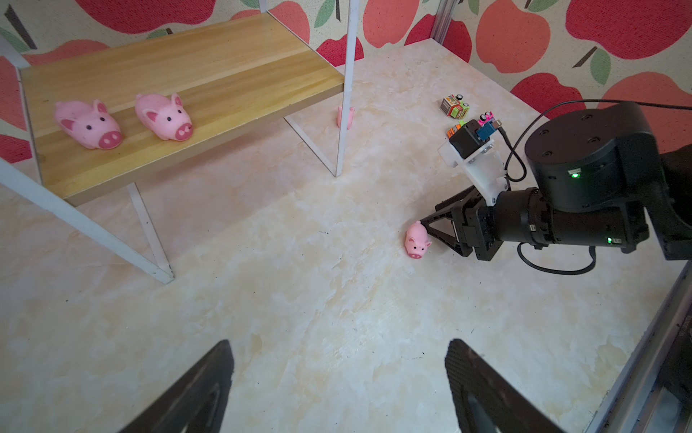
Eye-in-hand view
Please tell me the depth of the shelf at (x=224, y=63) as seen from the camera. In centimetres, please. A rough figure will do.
It's 29 centimetres away.
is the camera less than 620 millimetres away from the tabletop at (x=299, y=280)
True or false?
True
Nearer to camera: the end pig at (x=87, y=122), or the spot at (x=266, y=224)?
Pretty sure it's the end pig at (x=87, y=122).
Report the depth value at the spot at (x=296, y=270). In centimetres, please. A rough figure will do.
34 centimetres, roughly.
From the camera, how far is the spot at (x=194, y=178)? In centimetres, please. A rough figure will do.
Maybe 40 centimetres.
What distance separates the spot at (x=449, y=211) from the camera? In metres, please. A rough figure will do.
I'd estimate 0.31 metres.
